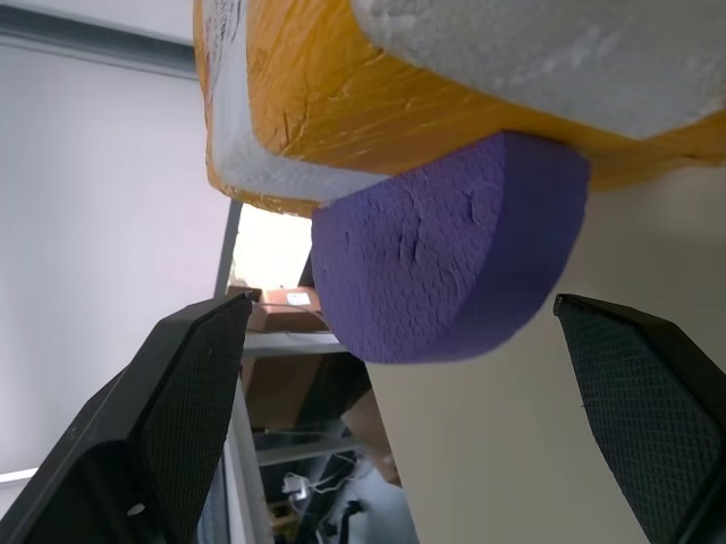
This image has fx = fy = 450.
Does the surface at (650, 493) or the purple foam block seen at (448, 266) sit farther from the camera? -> The purple foam block seen at (448, 266) is the more distant one.
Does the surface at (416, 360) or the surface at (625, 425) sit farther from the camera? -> The surface at (416, 360) is the more distant one.
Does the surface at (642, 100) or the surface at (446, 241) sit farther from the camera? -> The surface at (446, 241) is the more distant one.
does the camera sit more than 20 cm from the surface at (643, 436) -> no
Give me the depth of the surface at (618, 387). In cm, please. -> Its depth is about 8 cm.
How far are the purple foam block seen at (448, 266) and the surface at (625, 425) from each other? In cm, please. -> They're about 4 cm apart.
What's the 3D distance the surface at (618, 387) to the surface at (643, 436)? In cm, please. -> Roughly 1 cm in a straight line.
